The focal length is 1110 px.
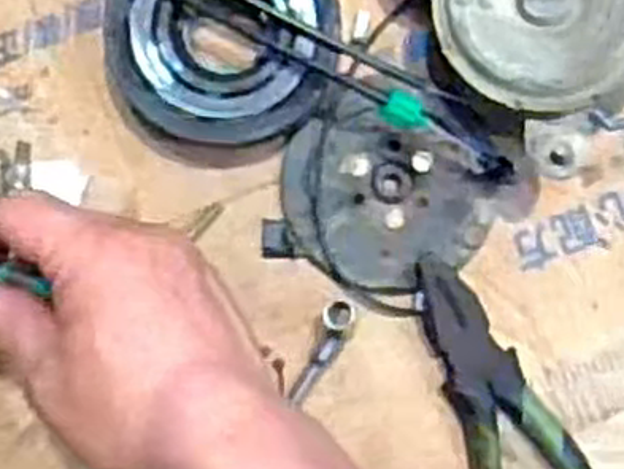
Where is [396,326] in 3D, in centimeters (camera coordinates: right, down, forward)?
(4.1, 4.4, 54.1)

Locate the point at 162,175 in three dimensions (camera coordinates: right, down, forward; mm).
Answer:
(-70, -29, 546)

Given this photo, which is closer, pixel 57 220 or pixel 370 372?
pixel 57 220

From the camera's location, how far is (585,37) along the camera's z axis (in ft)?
1.52

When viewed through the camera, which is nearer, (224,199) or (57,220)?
(57,220)

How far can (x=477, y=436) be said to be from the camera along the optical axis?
0.53m

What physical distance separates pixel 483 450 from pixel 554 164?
0.477 feet

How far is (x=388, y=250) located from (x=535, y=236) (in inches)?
2.94

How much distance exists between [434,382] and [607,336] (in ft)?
0.29

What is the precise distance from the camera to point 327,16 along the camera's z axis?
0.51 metres

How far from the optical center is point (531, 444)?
0.55 metres

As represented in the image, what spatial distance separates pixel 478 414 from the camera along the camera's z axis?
0.53 meters

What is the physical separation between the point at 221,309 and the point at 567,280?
20.7 cm

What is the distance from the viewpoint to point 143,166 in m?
0.55

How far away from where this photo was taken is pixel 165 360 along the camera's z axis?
15.09 inches

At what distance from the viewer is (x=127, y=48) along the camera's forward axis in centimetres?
51.6

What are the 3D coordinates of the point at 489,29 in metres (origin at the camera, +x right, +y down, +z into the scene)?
(0.077, -0.089, 0.473)

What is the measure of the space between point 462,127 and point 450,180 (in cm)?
2.6

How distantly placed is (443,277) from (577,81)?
0.386 feet

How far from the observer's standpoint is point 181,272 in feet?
1.32

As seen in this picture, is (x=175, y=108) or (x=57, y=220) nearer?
(x=57, y=220)
